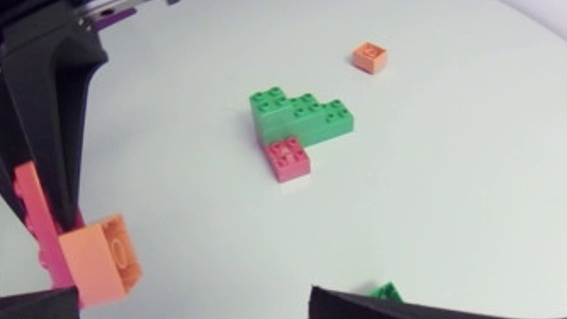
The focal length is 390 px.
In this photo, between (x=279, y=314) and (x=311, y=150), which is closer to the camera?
(x=279, y=314)

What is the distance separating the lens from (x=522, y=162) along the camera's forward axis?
0.351 metres

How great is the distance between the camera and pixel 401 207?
1.074 ft

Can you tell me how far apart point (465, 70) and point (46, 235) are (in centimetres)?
48.7

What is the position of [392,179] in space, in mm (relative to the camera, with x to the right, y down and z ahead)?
(102, 16, 349)

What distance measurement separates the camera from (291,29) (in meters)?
0.542

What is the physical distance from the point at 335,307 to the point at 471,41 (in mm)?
524

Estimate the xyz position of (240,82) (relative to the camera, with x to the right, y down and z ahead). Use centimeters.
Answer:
(-5.1, -9.5, 46.5)

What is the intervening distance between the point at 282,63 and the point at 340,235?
25.4 centimetres

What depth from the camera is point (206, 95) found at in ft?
1.490

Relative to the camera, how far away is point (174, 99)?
457 mm

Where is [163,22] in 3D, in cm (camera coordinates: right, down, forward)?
(-19.4, -23.8, 61.1)

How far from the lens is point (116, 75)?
514mm

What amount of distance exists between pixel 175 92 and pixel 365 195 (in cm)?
26.8

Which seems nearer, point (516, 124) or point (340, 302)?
point (340, 302)

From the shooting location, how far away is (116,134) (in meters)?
0.423

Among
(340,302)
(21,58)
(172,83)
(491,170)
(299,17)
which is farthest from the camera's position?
(299,17)

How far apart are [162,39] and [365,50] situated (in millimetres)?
314

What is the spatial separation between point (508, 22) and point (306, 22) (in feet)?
1.138

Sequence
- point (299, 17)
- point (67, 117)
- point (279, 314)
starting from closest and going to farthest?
point (67, 117) → point (279, 314) → point (299, 17)

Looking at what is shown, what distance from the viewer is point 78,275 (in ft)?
0.414

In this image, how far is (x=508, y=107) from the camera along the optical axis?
0.405 m

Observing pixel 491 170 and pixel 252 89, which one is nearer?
pixel 491 170
